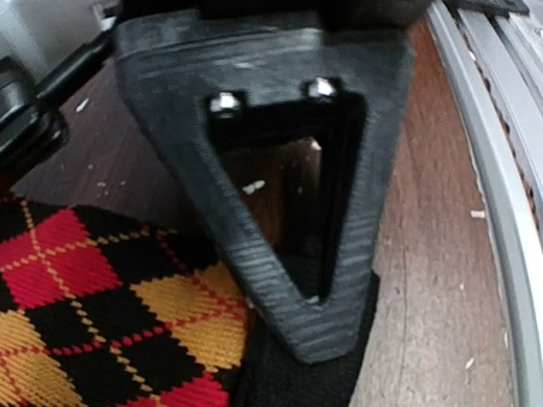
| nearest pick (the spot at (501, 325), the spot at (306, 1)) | the spot at (306, 1) |
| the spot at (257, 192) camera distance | 146 millimetres |
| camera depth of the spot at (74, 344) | 100 millimetres |
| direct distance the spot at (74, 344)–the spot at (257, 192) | 81 millimetres |
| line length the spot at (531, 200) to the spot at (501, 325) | 62 millimetres |
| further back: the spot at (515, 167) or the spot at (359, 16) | the spot at (515, 167) |
